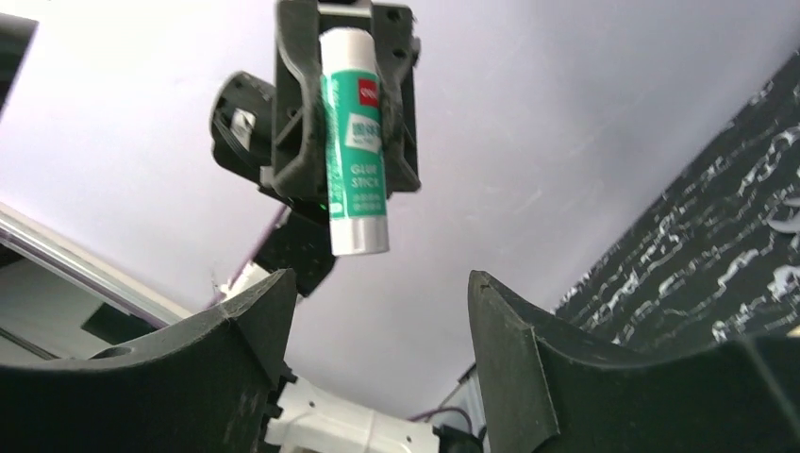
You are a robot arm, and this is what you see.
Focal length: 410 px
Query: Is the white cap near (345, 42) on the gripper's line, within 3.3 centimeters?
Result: no
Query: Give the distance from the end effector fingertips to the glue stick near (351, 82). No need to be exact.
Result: 7 centimeters
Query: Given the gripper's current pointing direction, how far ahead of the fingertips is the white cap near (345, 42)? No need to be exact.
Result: 5 centimeters
